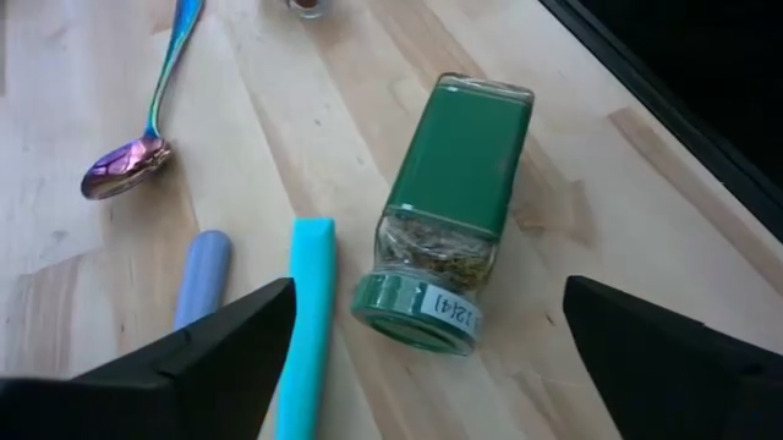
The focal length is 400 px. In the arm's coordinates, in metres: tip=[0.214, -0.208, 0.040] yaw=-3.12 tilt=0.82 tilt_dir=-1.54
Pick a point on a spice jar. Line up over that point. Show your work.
Spice jar: pixel (442, 221)
Going straight down, the gripper lands at: (429, 306)
Offset right in the picture ≈ 0.006 m
Offset up in the picture ≈ 0.030 m
Picture right, in the arm's axes = (cos(yaw), sin(yaw)) = (cos(-3.12), sin(-3.12)) = (-1.000, -0.022)
Picture up, in the arm's axes = (-sin(yaw), cos(yaw)) = (0.022, -1.000)
Move = offset right × picture right + offset up × picture up = 0.006 × (-1.000, -0.022) + 0.030 × (0.022, -1.000) = (-0.005, -0.030) m
Target = tip + move = (0.214, -0.208) + (-0.005, -0.030) = (0.209, -0.238) m
Distance to move = √((-0.005)² + (-0.030)²) = 0.030 m
Lined up to begin with (within 0.02 m)? 0.030 ≥ 0.02, so no
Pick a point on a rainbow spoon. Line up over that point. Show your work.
Rainbow spoon: pixel (129, 164)
Going straight down, the gripper lands at: (429, 306)
Offset right in the picture ≈ -0.140 m
Offset up in the picture ≈ 0.080 m
Picture right, in the arm's axes = (cos(yaw), sin(yaw)) = (cos(-3.12), sin(-3.12)) = (-1.000, -0.022)
Picture up, in the arm's axes = (-sin(yaw), cos(yaw)) = (0.022, -1.000)
Move = offset right × picture right + offset up × picture up = -0.140 × (-1.000, -0.022) + 0.080 × (0.022, -1.000) = (0.142, -0.077) m
Target = tip + move = (0.214, -0.208) + (0.142, -0.077) = (0.356, -0.285) m
Distance to move = √(0.142² + (-0.077)²) = 0.162 m
Lined up to begin with (within 0.02 m)? 0.162 ≥ 0.02, so no
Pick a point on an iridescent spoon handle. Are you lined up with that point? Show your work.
Iridescent spoon handle: pixel (180, 34)
Going straight down, the gripper lands at: (429, 306)
Offset right in the picture ≈ -0.148 m
Offset up in the picture ≈ 0.188 m
Picture right, in the arm's axes = (cos(yaw), sin(yaw)) = (cos(-3.12), sin(-3.12)) = (-1.000, -0.022)
Picture up, in the arm's axes = (-sin(yaw), cos(yaw)) = (0.022, -1.000)
Move = offset right × picture right + offset up × picture up = -0.148 × (-1.000, -0.022) + 0.188 × (0.022, -1.000) = (0.152, -0.185) m
Target = tip + move = (0.214, -0.208) + (0.152, -0.185) = (0.366, -0.393) m
Distance to move = √(0.152² + (-0.185)²) = 0.239 m
Lined up (within 0.02 m)? 0.239 ≥ 0.02, so no
